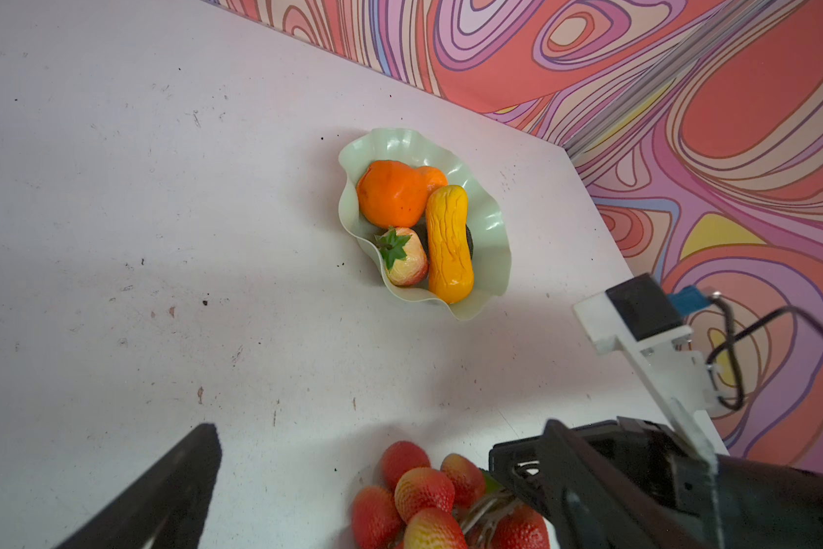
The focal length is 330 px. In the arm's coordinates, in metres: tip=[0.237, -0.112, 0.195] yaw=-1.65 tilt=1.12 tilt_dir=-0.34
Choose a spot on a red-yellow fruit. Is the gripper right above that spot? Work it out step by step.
Red-yellow fruit: at (405, 257)
Where the gripper would land: (244, 476)
Error right in the picture ≈ 0.111 m
Error up in the picture ≈ 0.172 m
Picture right, in the arm's axes = (cos(yaw), sin(yaw)) = (cos(-1.65), sin(-1.65)) = (-0.079, -0.997)
Picture up, in the arm's axes = (-sin(yaw), cos(yaw)) = (0.997, -0.079)
Move = error right × picture right + error up × picture up = 0.111 × (-0.079, -0.997) + 0.172 × (0.997, -0.079) = (0.163, -0.124) m
Goal = tip + move = (0.237, -0.112) + (0.163, -0.124) = (0.400, -0.236) m
Length of the move = √(0.163² + (-0.124)²) = 0.205 m
Lined up (within 0.02 m)? 0.205 ≥ 0.02, so no
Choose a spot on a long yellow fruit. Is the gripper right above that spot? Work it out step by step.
Long yellow fruit: at (448, 244)
Where the gripper would land: (244, 476)
Error right in the picture ≈ 0.150 m
Error up in the picture ≈ 0.186 m
Picture right, in the arm's axes = (cos(yaw), sin(yaw)) = (cos(-1.65), sin(-1.65)) = (-0.079, -0.997)
Picture up, in the arm's axes = (-sin(yaw), cos(yaw)) = (0.997, -0.079)
Move = error right × picture right + error up × picture up = 0.150 × (-0.079, -0.997) + 0.186 × (0.997, -0.079) = (0.174, -0.164) m
Goal = tip + move = (0.237, -0.112) + (0.174, -0.164) = (0.411, -0.276) m
Length of the move = √(0.174² + (-0.164)²) = 0.239 m
Lined up (within 0.02 m)? 0.239 ≥ 0.02, so no
